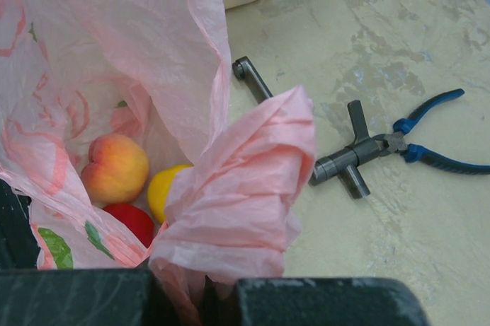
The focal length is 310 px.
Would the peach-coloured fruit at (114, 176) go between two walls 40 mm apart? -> no
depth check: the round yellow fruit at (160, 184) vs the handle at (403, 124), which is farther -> handle
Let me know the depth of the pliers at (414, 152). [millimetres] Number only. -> 369
